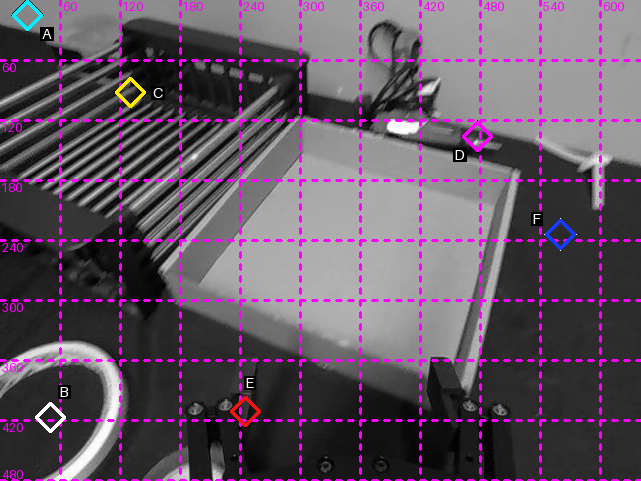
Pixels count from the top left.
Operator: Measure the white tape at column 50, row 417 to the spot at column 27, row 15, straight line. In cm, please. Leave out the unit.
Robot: 67.3
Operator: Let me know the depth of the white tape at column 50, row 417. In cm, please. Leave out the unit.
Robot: 25.1
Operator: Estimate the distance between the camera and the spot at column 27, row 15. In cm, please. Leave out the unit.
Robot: 65.9
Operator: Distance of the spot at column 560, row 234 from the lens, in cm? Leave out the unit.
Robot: 34.1
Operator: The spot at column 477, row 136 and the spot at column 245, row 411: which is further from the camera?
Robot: spot at column 477, row 136
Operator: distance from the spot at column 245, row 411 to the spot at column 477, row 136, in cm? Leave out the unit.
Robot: 38.1
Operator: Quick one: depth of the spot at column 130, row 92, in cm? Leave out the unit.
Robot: 46.3
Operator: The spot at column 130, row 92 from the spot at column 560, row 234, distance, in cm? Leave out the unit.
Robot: 44.9
